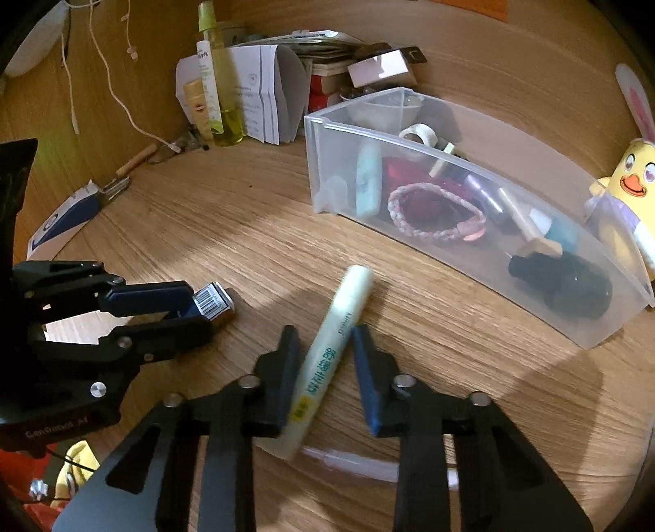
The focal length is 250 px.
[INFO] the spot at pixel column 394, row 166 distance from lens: 126 mm
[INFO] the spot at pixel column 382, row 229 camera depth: 172 mm
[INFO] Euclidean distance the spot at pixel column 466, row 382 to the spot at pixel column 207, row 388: 137 mm
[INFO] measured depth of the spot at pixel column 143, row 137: 294 mm
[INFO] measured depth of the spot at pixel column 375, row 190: 148 mm
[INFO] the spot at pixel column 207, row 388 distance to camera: 113 mm
